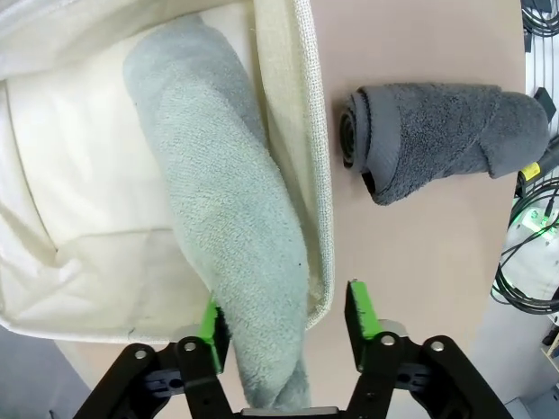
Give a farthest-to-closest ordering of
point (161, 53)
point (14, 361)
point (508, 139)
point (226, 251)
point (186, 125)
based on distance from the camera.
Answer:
point (14, 361)
point (508, 139)
point (161, 53)
point (186, 125)
point (226, 251)

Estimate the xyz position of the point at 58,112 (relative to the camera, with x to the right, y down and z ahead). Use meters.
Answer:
(-0.199, -0.088, 0.236)

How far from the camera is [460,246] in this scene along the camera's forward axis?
35.3 centimetres

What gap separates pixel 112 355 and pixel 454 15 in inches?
22.18

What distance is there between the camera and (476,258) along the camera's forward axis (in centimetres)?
36.5

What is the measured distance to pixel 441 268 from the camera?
14.31 inches

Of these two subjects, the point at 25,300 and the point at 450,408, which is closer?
the point at 450,408

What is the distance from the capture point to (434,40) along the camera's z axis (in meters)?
0.251

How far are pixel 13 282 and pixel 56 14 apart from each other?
232mm

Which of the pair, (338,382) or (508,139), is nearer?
(508,139)

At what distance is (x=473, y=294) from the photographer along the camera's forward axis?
0.394m

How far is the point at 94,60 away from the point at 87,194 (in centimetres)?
12.4

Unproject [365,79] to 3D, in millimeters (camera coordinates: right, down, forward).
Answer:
(75, -114, 262)

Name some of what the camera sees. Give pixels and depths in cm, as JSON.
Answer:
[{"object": "nubbly mint-green cone towel", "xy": [227, 219], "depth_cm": 13.7}]

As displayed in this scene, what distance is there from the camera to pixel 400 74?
0.862 ft

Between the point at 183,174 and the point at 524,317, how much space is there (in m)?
2.854

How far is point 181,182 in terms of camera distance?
0.498ft

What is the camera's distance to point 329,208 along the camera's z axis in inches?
6.28
